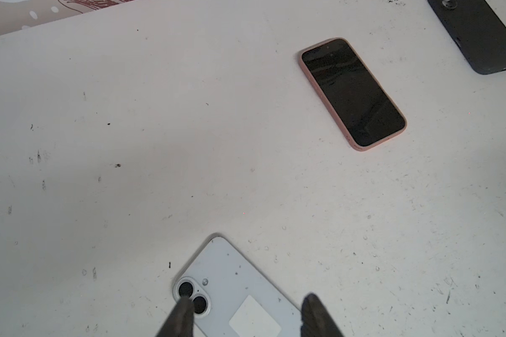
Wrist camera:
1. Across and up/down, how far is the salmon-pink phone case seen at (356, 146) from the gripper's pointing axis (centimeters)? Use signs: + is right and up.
(13.1, -6.1)
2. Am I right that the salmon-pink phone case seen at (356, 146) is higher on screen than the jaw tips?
yes
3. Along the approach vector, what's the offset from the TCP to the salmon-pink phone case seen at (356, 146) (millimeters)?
233
